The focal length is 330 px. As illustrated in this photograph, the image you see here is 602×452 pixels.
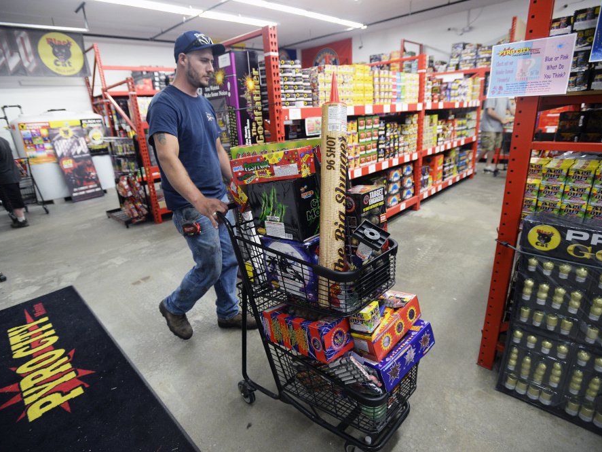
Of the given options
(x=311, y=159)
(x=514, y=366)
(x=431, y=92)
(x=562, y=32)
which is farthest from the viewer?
(x=431, y=92)

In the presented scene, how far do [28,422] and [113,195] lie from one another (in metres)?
7.11

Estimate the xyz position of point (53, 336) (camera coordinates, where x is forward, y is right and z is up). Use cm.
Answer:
(259, -194, -86)

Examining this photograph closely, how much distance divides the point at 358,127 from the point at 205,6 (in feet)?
23.3

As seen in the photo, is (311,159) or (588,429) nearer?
(311,159)

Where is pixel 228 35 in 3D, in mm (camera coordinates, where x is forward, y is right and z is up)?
(11978, -2616, 6854)

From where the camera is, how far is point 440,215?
15.4 feet

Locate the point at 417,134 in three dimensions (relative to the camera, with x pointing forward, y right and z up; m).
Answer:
(4.72, 1.63, 1.29)

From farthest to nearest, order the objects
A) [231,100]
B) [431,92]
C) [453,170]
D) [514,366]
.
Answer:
[453,170] > [431,92] > [231,100] > [514,366]

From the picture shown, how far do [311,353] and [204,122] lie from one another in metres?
1.53

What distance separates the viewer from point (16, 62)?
23.9 feet

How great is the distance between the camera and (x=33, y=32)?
7.37 m

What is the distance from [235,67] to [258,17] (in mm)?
8646

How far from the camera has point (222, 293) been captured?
2414mm

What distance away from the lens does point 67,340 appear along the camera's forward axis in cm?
251

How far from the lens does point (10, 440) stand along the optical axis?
1.73 meters

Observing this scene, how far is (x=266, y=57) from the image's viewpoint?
271cm

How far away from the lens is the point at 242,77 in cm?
296

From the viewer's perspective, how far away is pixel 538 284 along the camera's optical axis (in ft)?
5.17

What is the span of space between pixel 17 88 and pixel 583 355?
11.2 m

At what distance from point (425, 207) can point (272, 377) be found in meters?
3.88

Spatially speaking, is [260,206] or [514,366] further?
[514,366]

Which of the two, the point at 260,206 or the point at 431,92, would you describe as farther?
the point at 431,92
